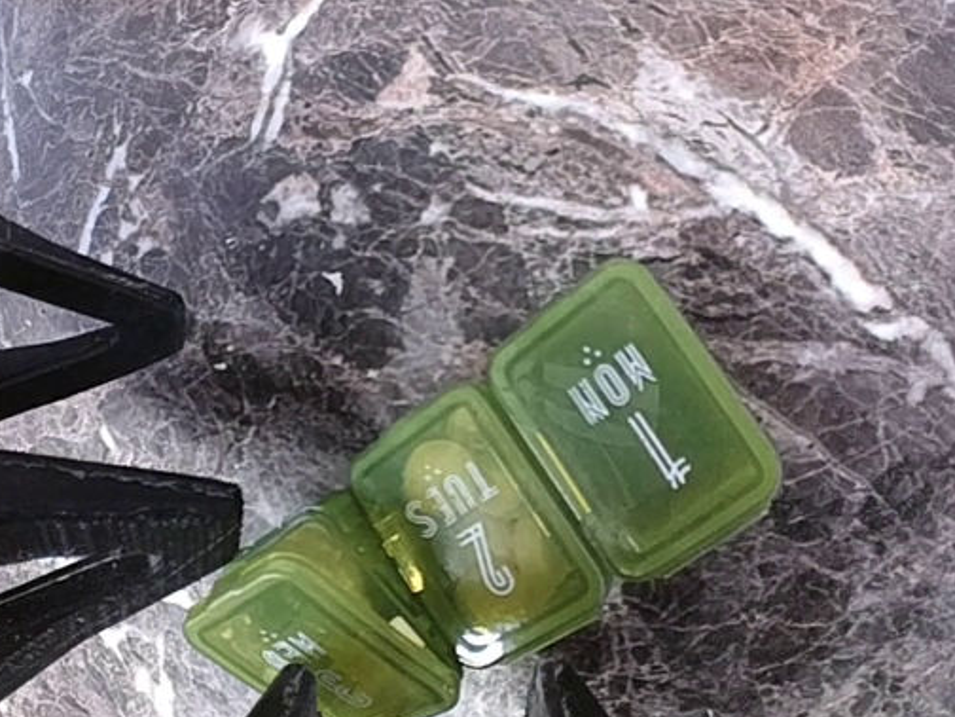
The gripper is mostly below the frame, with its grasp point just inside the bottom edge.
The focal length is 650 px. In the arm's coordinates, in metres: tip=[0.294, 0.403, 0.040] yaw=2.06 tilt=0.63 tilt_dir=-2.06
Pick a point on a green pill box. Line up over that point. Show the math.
Green pill box: at (616, 395)
Where the gripper would land: (426, 693)
Error right in the picture ≈ 0.028 m
Error up in the picture ≈ 0.046 m
Picture right, in the arm's axes = (cos(yaw), sin(yaw)) = (cos(2.06), sin(2.06)) = (-0.470, 0.883)
Picture up, in the arm's axes = (-sin(yaw), cos(yaw)) = (-0.883, -0.470)
Move = error right × picture right + error up × picture up = 0.028 × (-0.470, 0.883) + 0.046 × (-0.883, -0.470) = (-0.054, 0.003) m
New position = tip + move = (0.294, 0.403) + (-0.054, 0.003) = (0.240, 0.406) m
Distance to move = √((-0.054)² + 0.003²) = 0.054 m
Lined up before the move (within 0.02 m)? 0.054 ≥ 0.02, so no
